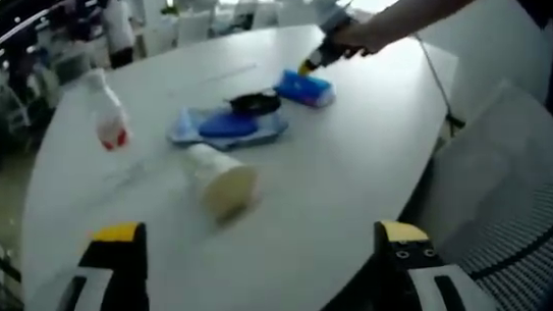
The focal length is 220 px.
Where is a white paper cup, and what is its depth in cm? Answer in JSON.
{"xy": [222, 180], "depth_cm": 22.5}
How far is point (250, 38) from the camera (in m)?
1.095
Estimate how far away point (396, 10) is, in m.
0.251
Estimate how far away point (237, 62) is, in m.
0.733
